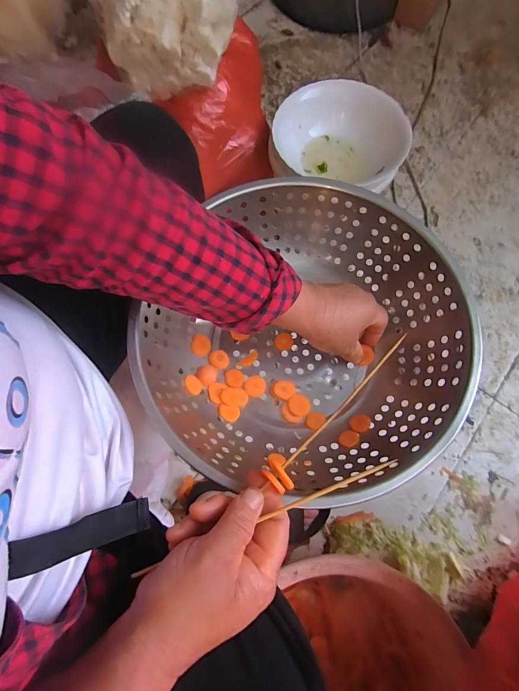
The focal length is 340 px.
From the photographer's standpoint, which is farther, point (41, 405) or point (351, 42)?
point (351, 42)

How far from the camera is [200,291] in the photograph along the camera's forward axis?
26.5 centimetres

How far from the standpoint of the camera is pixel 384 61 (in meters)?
0.978

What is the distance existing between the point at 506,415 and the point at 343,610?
0.487 m

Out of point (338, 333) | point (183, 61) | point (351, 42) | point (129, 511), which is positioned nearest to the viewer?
point (129, 511)

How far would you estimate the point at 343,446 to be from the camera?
36.3 centimetres

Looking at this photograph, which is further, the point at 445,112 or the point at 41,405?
the point at 445,112

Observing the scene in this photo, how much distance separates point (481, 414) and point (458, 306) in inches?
18.38

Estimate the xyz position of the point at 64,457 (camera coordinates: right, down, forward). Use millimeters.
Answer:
(-139, 80, 241)

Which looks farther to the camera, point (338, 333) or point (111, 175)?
point (338, 333)

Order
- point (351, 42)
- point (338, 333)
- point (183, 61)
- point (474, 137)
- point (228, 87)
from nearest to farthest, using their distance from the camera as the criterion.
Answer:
point (338, 333)
point (183, 61)
point (228, 87)
point (474, 137)
point (351, 42)

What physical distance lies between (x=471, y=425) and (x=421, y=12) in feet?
3.812

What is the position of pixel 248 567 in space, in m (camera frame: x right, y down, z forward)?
(-0.007, 0.146, 0.222)

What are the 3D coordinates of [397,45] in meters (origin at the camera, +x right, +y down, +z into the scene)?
(0.408, -0.885, 0.995)

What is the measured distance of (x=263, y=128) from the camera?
2.210 feet

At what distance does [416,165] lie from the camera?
874mm

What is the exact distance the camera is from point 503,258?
0.795 m

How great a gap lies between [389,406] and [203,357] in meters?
0.221

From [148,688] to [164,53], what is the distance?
71.3 centimetres

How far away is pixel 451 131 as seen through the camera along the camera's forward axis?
2.961 feet

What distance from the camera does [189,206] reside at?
0.241 metres

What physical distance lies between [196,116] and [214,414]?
1.712 ft

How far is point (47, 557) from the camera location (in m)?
0.206
